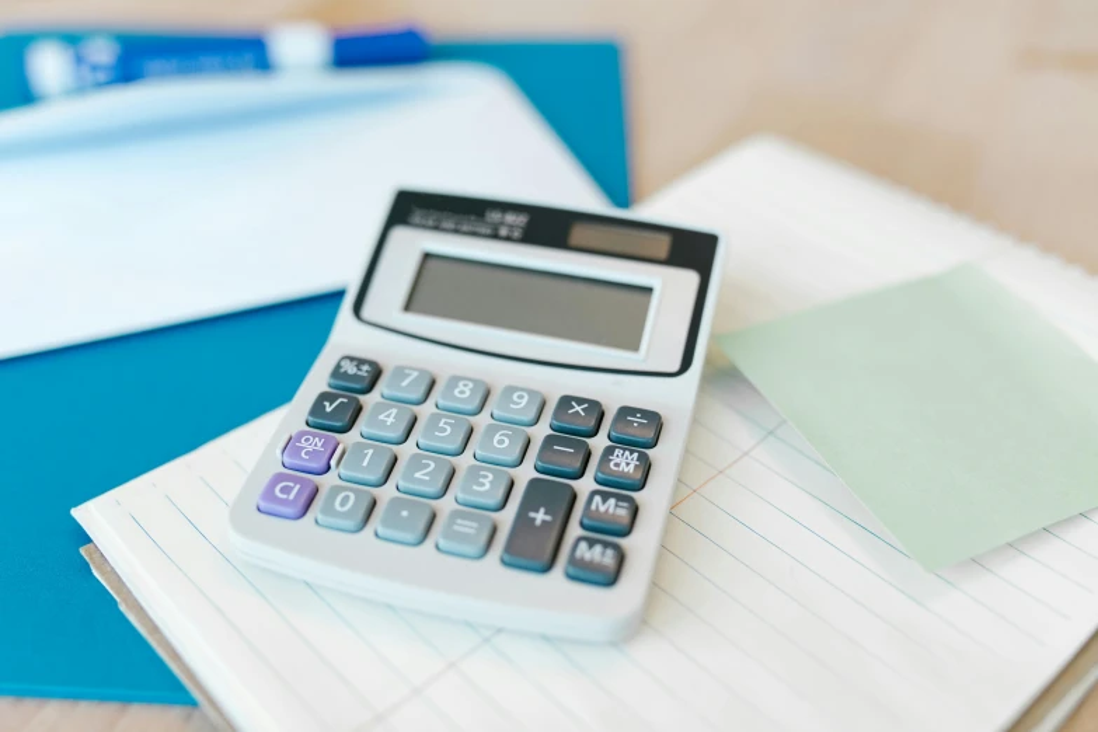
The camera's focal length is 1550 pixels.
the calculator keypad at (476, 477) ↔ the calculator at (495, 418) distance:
23 millimeters
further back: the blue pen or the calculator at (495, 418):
The blue pen
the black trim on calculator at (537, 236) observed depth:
442 millimeters
